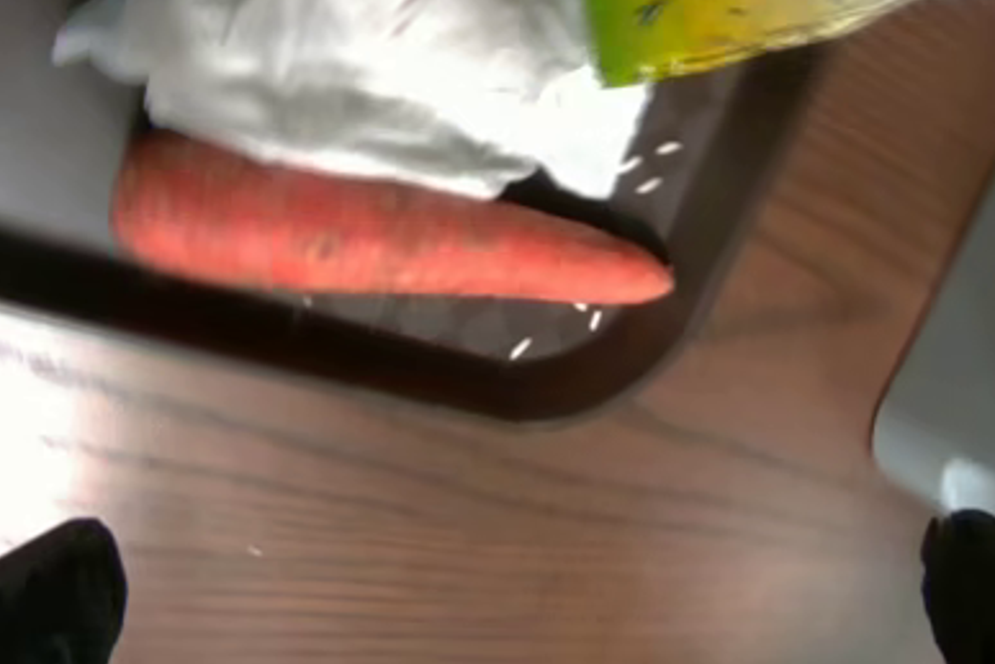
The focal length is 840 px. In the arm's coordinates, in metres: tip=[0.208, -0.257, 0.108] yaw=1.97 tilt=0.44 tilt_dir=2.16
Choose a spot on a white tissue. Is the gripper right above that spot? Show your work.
White tissue: pixel (350, 29)
Where the gripper would land: (327, 269)
Error right in the image ≈ 0.009 m
Error up in the image ≈ 0.049 m
Image right, in the arm's axes = (cos(yaw), sin(yaw)) = (cos(1.97), sin(1.97)) = (-0.389, 0.921)
Image up, in the arm's axes = (-sin(yaw), cos(yaw)) = (-0.921, -0.389)
Move = error right × image right + error up × image up = 0.009 × (-0.389, 0.921) + 0.049 × (-0.921, -0.389) = (-0.049, -0.011) m
Target = tip + move = (0.208, -0.257) + (-0.049, -0.011) = (0.159, -0.268) m
Distance to move = √((-0.049)² + (-0.011)²) = 0.050 m
Lined up (within 0.02 m)? 0.050 ≥ 0.02, so no
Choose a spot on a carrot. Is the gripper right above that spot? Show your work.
Carrot: pixel (224, 220)
Where the gripper would land: (327, 269)
Error right in the image ≈ -0.019 m
Error up in the image ≈ 0.014 m
Image right, in the arm's axes = (cos(yaw), sin(yaw)) = (cos(1.97), sin(1.97)) = (-0.389, 0.921)
Image up, in the arm's axes = (-sin(yaw), cos(yaw)) = (-0.921, -0.389)
Move = error right × image right + error up × image up = -0.019 × (-0.389, 0.921) + 0.014 × (-0.921, -0.389) = (-0.006, -0.023) m
Target = tip + move = (0.208, -0.257) + (-0.006, -0.023) = (0.202, -0.280) m
Distance to move = √((-0.006)² + (-0.023)²) = 0.024 m
Lined up (within 0.02 m)? 0.024 ≥ 0.02, so no
